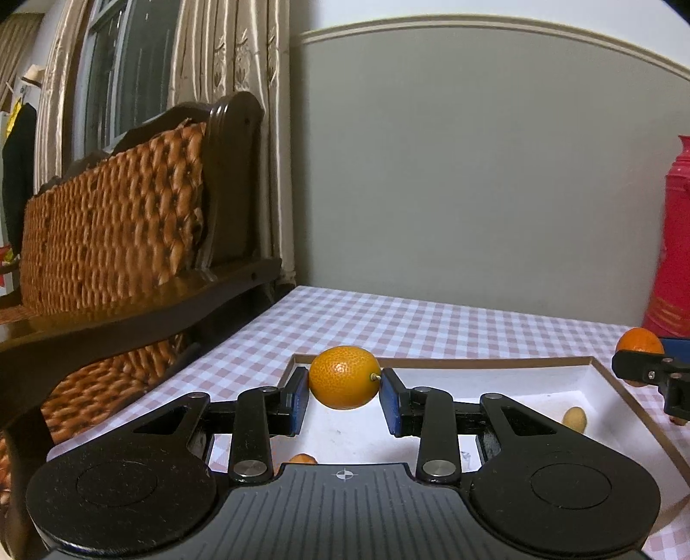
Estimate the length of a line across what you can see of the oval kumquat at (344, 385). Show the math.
True size ~ 2.9 cm
Edges: (344, 345), (344, 409)
Apparent size = 409 - 345 = 64 px
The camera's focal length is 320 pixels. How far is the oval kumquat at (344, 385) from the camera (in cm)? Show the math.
Distance from the camera = focal length * true size / apparent size = 320 * 2.9 / 64 = 14.5 cm
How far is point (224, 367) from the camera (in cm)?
35.9
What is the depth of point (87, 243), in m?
0.667
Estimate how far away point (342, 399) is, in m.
0.136
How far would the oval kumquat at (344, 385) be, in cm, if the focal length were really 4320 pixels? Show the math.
Distance from the camera = focal length * true size / apparent size = 4320 * 2.9 / 64 = 195.8 cm
